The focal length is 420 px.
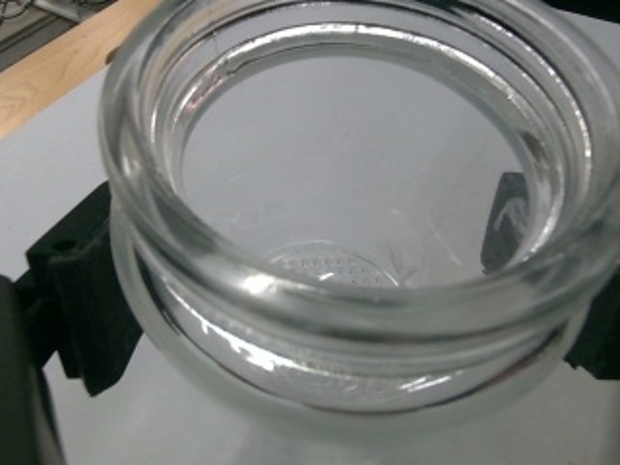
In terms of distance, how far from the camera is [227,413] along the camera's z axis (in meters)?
0.195

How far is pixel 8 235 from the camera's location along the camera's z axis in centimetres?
24.7

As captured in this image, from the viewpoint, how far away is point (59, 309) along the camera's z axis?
0.074 meters

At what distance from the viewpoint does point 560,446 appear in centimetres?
19.0

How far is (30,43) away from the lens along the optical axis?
1.352m

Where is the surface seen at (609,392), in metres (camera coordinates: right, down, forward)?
(0.146, 0.078, 0.205)

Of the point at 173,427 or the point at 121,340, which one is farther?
the point at 173,427

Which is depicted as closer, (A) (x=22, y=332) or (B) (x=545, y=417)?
(A) (x=22, y=332)

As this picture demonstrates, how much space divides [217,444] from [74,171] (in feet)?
0.649

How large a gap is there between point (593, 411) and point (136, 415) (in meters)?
0.216

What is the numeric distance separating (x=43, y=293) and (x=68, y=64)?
0.374 meters

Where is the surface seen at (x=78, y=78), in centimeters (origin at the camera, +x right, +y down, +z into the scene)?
(-20.0, -13.3, 35.9)

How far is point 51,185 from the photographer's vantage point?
0.883 ft

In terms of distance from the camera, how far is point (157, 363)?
0.207 metres

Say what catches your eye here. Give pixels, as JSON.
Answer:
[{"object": "clear glass jar", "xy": [371, 204]}]

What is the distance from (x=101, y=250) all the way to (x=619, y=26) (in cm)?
49.4

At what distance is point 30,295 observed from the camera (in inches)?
2.86

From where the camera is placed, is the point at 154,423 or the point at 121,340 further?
the point at 154,423
